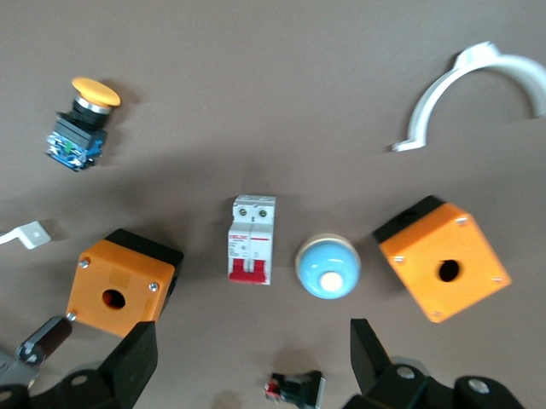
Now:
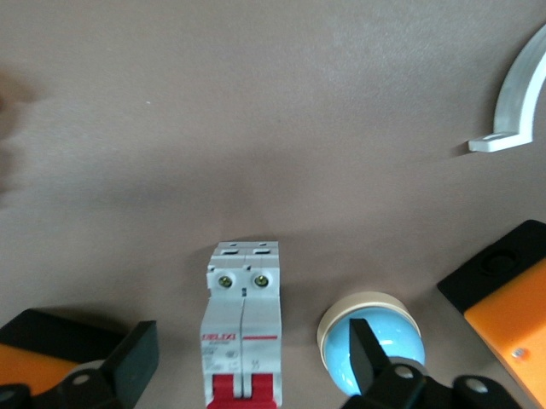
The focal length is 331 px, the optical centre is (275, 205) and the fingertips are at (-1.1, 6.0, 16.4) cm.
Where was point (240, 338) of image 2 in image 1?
[249, 238]
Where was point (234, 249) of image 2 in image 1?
[248, 197]
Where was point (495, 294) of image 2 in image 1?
[398, 233]
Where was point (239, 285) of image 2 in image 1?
[250, 215]
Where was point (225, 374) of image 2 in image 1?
[240, 258]
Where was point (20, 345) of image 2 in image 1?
[121, 244]
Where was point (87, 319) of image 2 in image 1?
[154, 238]
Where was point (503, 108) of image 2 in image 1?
[411, 125]
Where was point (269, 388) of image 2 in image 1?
[262, 268]
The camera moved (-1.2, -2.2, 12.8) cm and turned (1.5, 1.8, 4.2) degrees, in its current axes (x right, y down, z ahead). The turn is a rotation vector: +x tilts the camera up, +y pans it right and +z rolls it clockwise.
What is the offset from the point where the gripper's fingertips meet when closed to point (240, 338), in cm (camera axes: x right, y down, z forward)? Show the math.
In image 1: (249, 238)
Lens distortion: small
Without the rotation = (249, 238) rotated by (-1.5, -1.8, -4.2) degrees = (241, 249)
Shift in y = 249 − 338 = -89 px
Pixels from centre = 249 − 205 = 44 px
Depth = (focal length × move down − pixels from centre × move ahead) / shift = (331 × (-2.2) − 44 × 12.8) / (-89) = (-728.2 − 563.2) / (-89) = -1291.4 / (-89) = 14.5 cm
Right of the camera = (x − centre x) × depth / focal length = (240 − 275) × 14.5 / 331 = -1.5 cm
Down from the camera = (y − centre y) × depth / focal length = (338 − 205) × 14.5 / 331 = 5.8 cm
Offset = (right, down, depth) − fingertips = (-1.5, 5.8, 14.5) − (-1.1, 6.0, 16.4) = (-0.4, -0.2, -1.9) cm
If I closed now, would that point be between the fingertips? yes
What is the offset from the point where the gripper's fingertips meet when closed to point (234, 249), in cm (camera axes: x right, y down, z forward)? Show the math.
In image 1: (248, 197)
Lens distortion: small
Without the rotation = (248, 197) rotated by (-1.5, -1.8, -4.2) degrees = (237, 208)
Shift in y = 208 − 249 = -41 px
Pixels from centre = 208 − 205 = 3 px
Depth = (focal length × move down − pixels from centre × move ahead) / shift = (331 × (-2.2) − 3 × 12.8) / (-41) = (-728.2 − 38.4) / (-41) = -766.6 / (-41) = 18.7 cm
Right of the camera = (x − centre x) × depth / focal length = (234 − 275) × 18.7 / 331 = -2.3 cm
Down from the camera = (y − centre y) × depth / focal length = (249 − 205) × 18.7 / 331 = 2.5 cm
Offset = (right, down, depth) − fingertips = (-2.3, 2.5, 18.7) − (-1.1, 6.0, 16.4) = (-1.2, -3.5, 2.3) cm
If I closed now, would that point be between the fingertips? no
